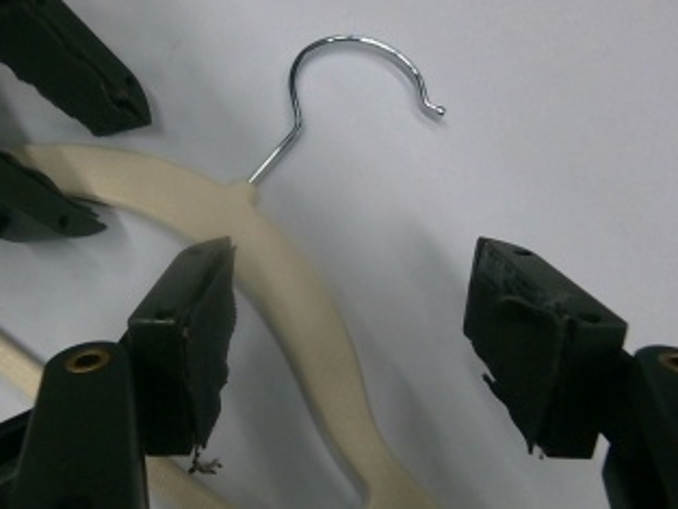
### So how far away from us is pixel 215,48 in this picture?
15.6 cm

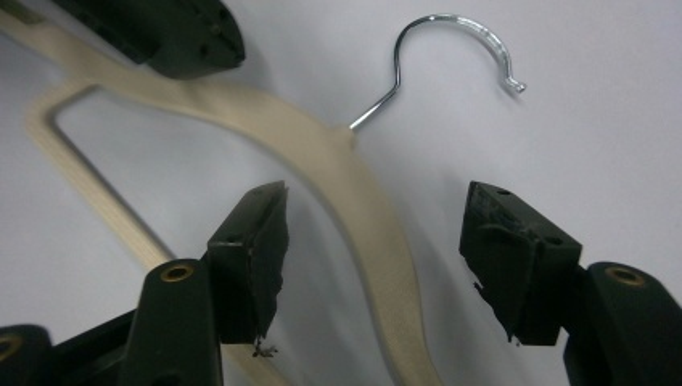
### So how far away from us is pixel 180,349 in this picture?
4.8 cm

